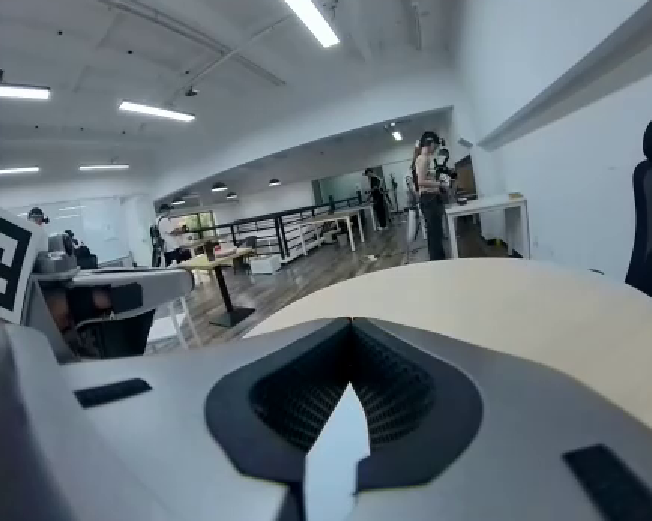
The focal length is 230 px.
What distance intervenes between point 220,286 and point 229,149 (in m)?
3.192

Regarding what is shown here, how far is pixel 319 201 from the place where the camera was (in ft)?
16.192

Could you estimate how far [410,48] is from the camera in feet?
7.538

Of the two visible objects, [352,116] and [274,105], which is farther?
[274,105]

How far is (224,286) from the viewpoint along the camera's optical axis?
8.219 ft

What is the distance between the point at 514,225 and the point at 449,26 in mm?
2657

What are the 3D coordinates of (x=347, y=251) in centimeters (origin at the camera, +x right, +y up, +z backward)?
(42.8, 17.3, -450.9)

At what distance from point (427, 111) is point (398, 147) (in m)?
1.469

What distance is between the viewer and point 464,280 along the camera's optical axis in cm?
65.4

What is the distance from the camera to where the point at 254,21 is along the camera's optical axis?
5.825 ft

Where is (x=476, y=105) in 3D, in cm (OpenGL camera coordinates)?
(174.8, 173.2, -186.4)

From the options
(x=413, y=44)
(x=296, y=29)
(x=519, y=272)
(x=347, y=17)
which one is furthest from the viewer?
(x=413, y=44)

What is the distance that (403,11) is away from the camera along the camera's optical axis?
158.5cm

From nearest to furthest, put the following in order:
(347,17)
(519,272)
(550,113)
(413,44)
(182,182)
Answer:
(519,272) < (550,113) < (347,17) < (413,44) < (182,182)

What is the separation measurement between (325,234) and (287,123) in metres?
2.775

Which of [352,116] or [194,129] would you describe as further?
[194,129]

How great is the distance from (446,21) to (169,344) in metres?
4.903

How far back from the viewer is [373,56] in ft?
8.395

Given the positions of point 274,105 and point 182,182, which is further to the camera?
point 182,182

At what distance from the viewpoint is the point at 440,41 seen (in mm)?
1982

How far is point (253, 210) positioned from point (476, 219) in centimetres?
499.0

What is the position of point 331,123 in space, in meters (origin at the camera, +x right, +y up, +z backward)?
(0.047, 2.194, -3.221)

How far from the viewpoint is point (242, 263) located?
4914 mm
